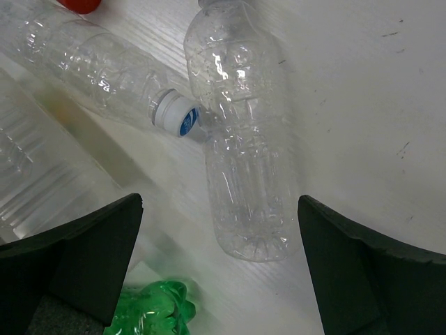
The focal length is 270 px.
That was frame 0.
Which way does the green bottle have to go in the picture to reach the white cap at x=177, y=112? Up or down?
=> up
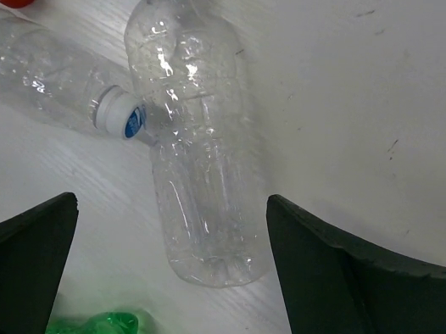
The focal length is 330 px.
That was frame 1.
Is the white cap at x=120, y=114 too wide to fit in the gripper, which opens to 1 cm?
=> yes
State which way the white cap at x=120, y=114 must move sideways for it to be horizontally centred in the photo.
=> right
